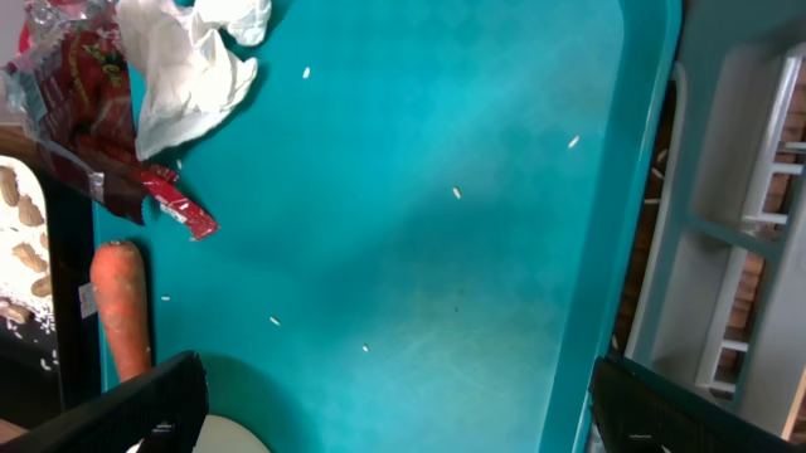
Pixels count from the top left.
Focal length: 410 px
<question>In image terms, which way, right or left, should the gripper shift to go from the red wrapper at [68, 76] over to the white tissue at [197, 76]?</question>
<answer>right</answer>
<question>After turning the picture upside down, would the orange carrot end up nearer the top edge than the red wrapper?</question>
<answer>yes</answer>
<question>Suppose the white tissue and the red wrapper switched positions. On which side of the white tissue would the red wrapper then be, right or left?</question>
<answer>right</answer>
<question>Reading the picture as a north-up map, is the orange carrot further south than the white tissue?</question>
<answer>yes</answer>
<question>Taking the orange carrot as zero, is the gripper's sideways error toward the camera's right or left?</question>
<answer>right</answer>
